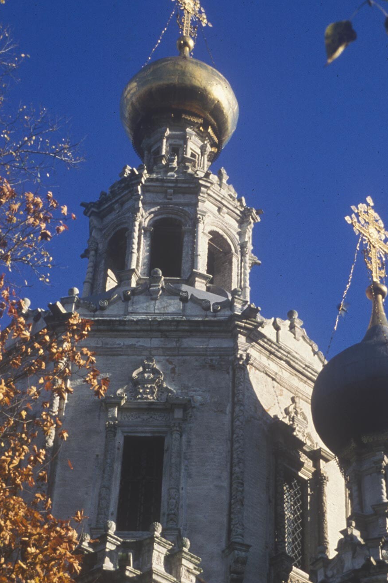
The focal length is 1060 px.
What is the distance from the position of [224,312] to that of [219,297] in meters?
1.71

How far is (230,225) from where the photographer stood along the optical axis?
27771 millimetres

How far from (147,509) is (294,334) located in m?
5.89

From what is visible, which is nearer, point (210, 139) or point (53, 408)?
point (53, 408)

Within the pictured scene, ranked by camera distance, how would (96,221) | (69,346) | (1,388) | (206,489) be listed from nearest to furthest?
1. (1,388)
2. (69,346)
3. (206,489)
4. (96,221)

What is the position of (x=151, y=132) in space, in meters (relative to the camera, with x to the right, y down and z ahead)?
(-1.22, -4.52, 30.26)

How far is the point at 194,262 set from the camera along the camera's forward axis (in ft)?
85.8

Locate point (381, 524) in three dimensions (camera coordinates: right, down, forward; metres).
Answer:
(3.61, 4.49, 20.32)

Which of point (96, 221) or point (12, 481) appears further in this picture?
point (96, 221)

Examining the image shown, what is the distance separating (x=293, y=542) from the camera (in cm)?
2184

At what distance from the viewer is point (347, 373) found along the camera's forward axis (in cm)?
2156

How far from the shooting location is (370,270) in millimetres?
26129

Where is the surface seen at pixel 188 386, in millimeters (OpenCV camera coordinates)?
(-112, 2007, 22249)

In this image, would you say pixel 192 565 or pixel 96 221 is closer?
pixel 192 565

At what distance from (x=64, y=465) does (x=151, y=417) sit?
2.05 metres

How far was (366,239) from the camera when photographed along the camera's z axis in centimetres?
2666

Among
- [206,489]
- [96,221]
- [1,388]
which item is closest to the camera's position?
[1,388]

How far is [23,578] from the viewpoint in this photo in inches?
553

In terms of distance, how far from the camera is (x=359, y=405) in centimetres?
2137

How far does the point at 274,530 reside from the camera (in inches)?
835

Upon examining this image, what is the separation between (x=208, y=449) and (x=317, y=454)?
301cm

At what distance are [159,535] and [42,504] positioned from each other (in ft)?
11.2

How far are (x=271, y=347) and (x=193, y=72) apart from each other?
32.7 ft
